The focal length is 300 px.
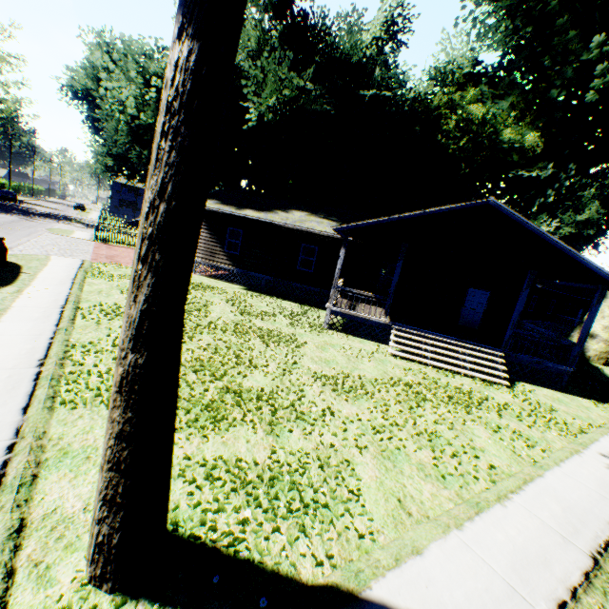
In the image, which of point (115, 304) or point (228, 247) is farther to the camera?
point (228, 247)

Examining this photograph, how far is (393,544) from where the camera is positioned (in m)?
3.95

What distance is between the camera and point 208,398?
6.42m

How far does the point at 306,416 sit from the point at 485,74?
38.4 meters

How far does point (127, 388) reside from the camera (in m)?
2.56

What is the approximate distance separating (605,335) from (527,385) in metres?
14.0

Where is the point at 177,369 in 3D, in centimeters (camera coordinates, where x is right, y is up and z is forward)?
(-115, -59, 277)

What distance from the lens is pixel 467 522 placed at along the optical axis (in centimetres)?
452

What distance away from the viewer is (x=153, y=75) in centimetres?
2002

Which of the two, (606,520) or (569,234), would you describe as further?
(569,234)

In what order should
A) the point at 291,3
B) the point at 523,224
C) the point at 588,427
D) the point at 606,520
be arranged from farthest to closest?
the point at 291,3, the point at 523,224, the point at 588,427, the point at 606,520

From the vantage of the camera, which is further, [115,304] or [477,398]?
[115,304]

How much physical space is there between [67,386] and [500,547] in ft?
24.9

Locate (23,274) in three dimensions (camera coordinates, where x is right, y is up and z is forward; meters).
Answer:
(-10.81, 1.15, 11.70)

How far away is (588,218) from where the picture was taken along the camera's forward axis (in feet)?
171

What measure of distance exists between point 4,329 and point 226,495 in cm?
704

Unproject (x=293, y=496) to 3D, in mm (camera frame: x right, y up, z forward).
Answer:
(-158, -2777, 4410)

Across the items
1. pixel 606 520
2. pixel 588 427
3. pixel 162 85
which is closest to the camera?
pixel 606 520

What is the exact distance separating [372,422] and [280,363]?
316 cm

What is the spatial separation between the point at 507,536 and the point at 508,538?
0.03 metres

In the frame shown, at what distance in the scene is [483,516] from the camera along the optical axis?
4.73 meters

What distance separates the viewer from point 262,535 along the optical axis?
3713 millimetres

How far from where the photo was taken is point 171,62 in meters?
2.13
